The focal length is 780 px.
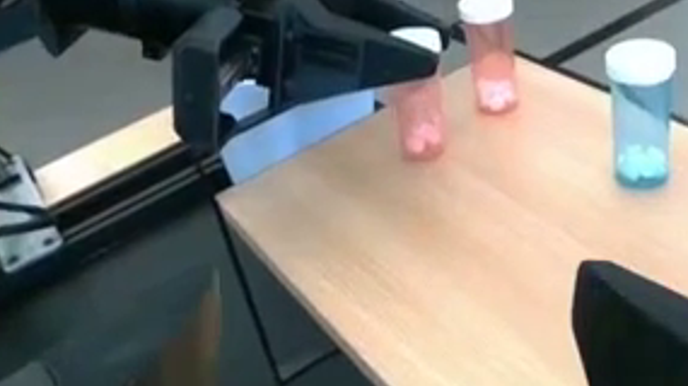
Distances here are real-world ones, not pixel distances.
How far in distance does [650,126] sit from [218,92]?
0.595 feet

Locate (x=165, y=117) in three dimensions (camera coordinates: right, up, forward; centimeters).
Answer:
(-18.8, 8.0, 81.0)

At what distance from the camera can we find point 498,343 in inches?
11.73

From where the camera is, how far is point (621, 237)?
32.8 centimetres

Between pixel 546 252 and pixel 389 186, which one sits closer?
pixel 546 252

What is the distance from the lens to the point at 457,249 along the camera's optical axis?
13.49 inches

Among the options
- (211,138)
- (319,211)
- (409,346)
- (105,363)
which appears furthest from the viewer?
(319,211)

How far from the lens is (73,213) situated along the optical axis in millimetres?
674

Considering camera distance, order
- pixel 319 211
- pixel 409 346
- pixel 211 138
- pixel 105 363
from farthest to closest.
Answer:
pixel 319 211 > pixel 211 138 > pixel 409 346 > pixel 105 363

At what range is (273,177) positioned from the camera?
41.5 cm

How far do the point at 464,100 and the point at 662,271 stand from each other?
0.530ft

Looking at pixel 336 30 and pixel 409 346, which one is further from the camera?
pixel 336 30

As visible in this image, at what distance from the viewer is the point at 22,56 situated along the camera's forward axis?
329.5 cm

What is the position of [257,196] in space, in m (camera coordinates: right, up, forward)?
(-0.045, -0.001, 0.404)

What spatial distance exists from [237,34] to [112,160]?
1.522 ft

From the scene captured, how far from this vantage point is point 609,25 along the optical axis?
8.080ft

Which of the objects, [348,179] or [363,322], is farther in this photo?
[348,179]

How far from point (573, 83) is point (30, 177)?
0.525m

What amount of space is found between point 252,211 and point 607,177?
17.2 cm

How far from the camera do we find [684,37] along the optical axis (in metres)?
2.311

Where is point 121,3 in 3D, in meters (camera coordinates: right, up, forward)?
(-0.109, 0.093, 0.373)

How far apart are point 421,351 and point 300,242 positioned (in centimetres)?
9.0

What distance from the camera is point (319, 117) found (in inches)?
20.65
